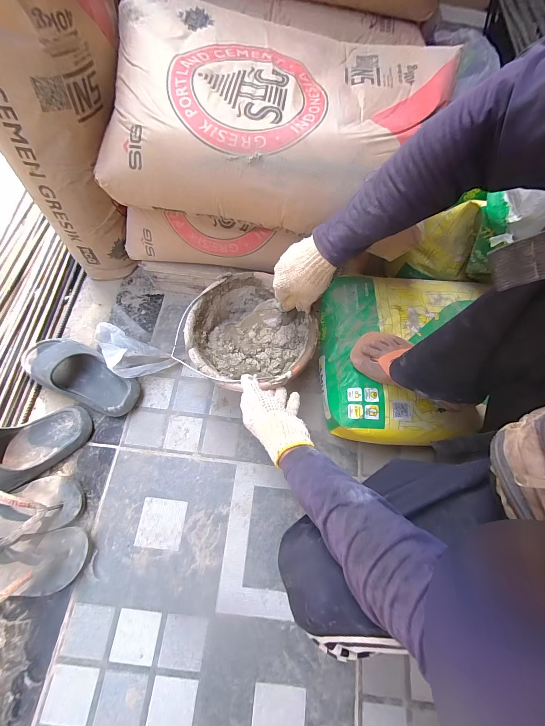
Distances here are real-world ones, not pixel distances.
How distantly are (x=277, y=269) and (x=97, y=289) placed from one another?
0.556m

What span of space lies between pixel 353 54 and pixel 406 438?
73.4cm

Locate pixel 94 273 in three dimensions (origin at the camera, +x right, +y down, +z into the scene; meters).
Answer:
(-0.457, -0.231, 0.745)

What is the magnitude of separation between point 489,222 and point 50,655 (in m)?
1.086

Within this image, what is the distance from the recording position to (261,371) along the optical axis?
553 millimetres

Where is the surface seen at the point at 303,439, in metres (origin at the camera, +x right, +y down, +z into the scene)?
(0.039, 0.097, 0.370)

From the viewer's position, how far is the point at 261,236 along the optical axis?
1.843 ft

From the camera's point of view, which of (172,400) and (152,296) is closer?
(172,400)

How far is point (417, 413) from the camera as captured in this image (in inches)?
21.73

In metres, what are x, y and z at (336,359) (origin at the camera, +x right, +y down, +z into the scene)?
(0.131, -0.007, 0.594)

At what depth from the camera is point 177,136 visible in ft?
1.403

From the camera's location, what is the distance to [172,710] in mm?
471

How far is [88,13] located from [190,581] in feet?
3.000

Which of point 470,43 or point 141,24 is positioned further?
point 470,43

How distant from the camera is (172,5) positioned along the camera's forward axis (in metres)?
0.505

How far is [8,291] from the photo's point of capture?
0.726 m

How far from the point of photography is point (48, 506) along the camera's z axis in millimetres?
545

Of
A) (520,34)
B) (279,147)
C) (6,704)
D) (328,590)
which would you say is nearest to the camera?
(328,590)

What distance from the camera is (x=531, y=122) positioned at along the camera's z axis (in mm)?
239

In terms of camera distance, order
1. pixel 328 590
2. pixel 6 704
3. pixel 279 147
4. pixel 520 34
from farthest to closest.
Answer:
pixel 520 34 > pixel 6 704 > pixel 279 147 > pixel 328 590

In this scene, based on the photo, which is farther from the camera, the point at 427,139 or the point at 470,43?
the point at 470,43

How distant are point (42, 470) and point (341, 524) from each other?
604 mm

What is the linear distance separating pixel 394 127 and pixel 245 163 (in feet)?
0.826
